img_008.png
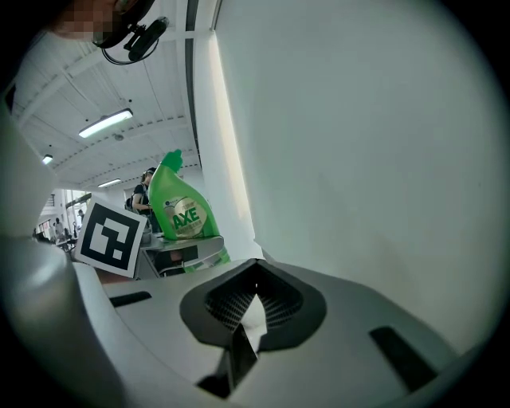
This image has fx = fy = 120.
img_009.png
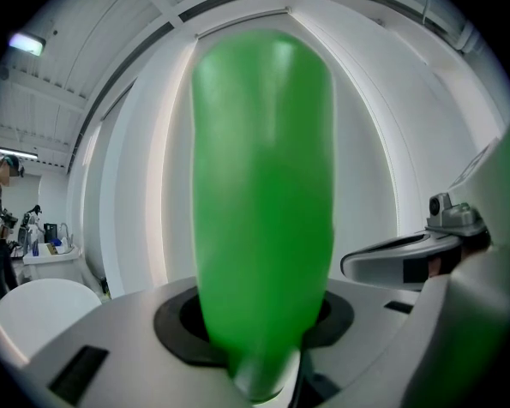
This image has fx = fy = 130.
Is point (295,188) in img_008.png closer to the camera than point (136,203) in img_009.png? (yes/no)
yes
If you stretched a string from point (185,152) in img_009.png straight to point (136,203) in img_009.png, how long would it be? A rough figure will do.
around 25 cm
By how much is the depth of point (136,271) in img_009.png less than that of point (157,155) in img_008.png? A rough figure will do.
280 cm
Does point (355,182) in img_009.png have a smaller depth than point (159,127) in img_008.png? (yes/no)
yes
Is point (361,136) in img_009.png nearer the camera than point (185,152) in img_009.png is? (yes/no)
yes
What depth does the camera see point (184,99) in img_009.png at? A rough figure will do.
around 46 cm
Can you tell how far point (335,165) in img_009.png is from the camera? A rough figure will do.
around 29 cm
